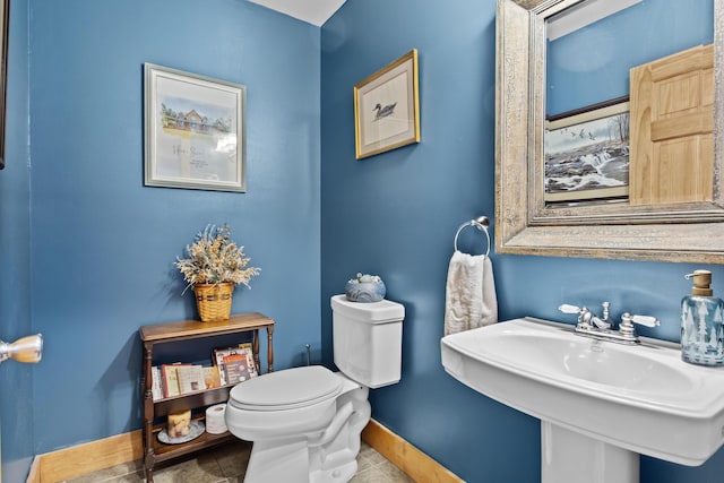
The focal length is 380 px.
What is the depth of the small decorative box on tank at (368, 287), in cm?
176.9
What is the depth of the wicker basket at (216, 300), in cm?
194.9
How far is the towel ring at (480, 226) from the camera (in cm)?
139.6
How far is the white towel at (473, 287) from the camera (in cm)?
132.7
